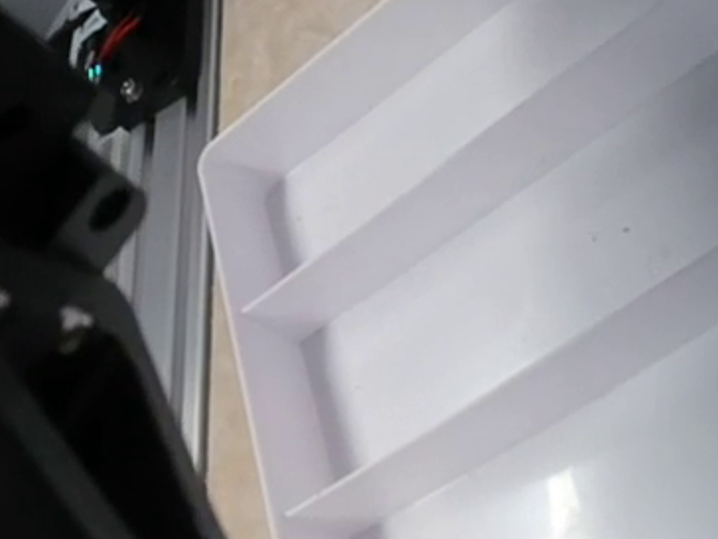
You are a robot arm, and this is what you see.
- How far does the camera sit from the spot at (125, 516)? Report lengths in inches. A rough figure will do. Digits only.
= 5
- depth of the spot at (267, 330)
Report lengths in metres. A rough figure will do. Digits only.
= 0.35
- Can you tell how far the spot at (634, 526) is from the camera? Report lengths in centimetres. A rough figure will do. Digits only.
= 26
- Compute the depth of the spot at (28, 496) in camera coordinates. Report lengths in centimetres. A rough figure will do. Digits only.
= 9
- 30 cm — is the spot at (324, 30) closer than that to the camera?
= No.
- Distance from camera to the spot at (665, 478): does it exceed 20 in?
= No.
